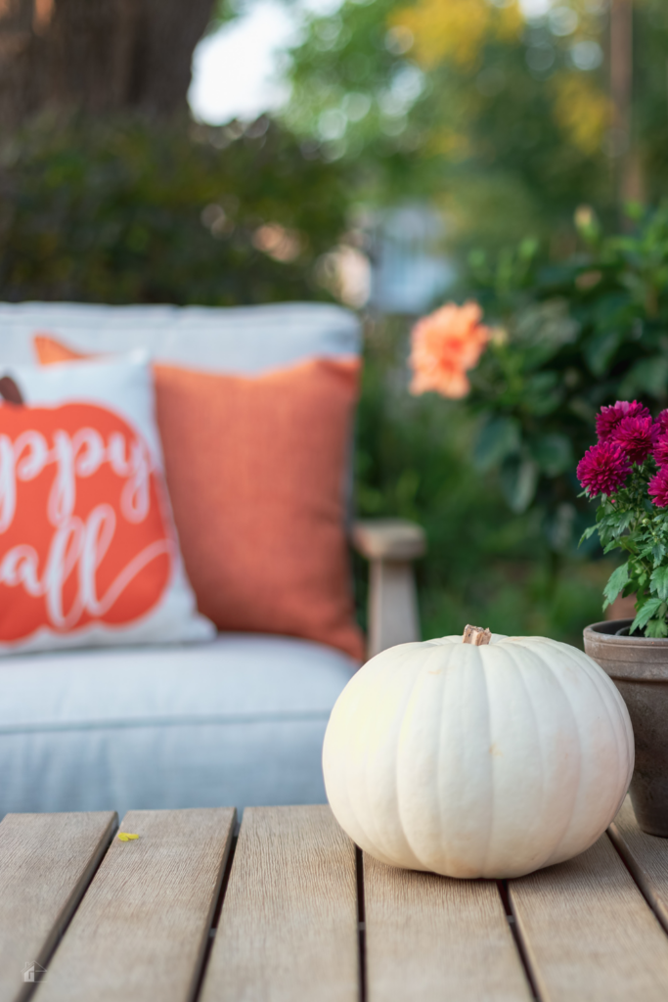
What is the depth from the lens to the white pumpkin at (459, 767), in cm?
174.8
